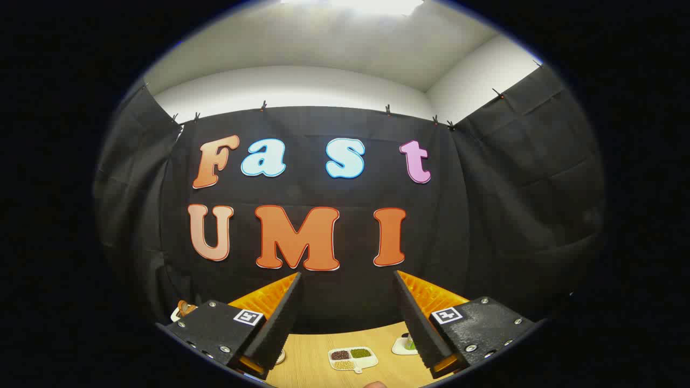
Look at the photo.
1. Estimate the extra distance from the camera to point <428, 162> compared with point <267, 214>. (in cm)
By about 19.6cm.
2. closer one? point <239, 212> / point <468, 182>
Point <239, 212> is closer to the camera.
3. Distance from point <276, 198> to point <468, 182>? (in cm)
Around 100.4cm.
